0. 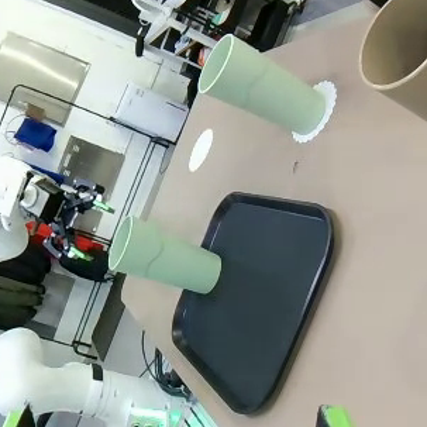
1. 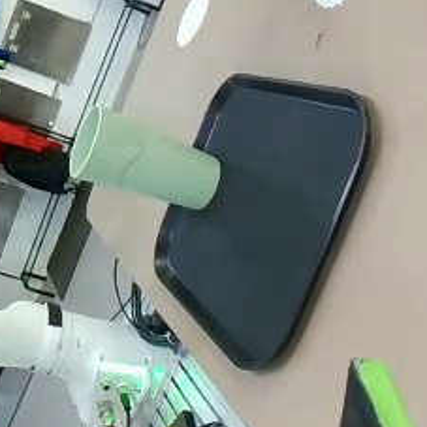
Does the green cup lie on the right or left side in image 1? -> left
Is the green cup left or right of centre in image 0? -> left
